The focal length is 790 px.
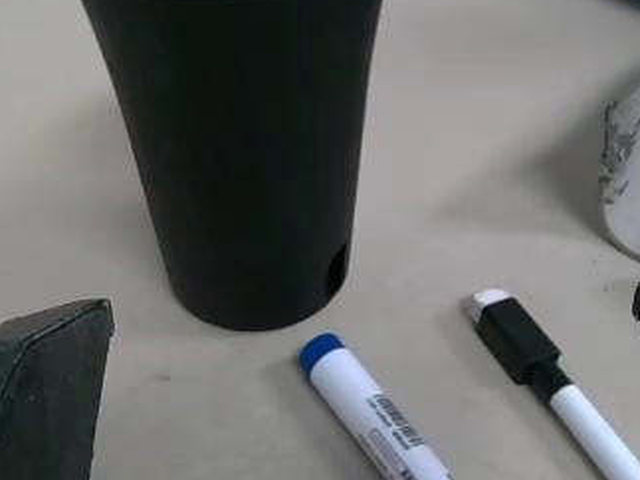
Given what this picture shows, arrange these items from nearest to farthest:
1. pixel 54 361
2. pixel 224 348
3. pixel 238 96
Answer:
1. pixel 54 361
2. pixel 238 96
3. pixel 224 348

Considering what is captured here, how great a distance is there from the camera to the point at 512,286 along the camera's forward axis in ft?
0.828

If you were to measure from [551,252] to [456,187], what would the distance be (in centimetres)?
4.3

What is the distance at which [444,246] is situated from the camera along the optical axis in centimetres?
26.4

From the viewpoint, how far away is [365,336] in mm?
237

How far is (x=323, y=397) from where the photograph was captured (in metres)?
0.214

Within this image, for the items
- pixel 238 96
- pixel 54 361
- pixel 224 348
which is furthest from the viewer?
pixel 224 348

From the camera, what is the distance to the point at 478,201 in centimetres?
28.1

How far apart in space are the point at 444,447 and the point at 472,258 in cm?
7.4

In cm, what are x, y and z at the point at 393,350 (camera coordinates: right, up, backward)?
(2.2, -3.3, -23.3)

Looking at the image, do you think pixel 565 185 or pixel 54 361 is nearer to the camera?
pixel 54 361

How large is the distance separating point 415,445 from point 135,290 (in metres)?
0.105

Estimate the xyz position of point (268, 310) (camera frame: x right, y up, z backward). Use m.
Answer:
(-0.015, -0.020, -0.227)

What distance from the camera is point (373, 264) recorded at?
25.7 cm

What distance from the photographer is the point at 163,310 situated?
0.243 meters

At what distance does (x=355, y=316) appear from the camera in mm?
242

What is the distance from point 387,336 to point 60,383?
0.527 feet

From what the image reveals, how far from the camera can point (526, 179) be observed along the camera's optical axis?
0.948 ft

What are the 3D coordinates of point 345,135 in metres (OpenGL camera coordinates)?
(0.006, 0.026, -0.196)

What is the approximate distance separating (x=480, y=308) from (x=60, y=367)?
0.170 metres

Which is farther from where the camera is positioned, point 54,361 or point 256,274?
point 256,274

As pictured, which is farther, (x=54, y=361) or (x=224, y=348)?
(x=224, y=348)
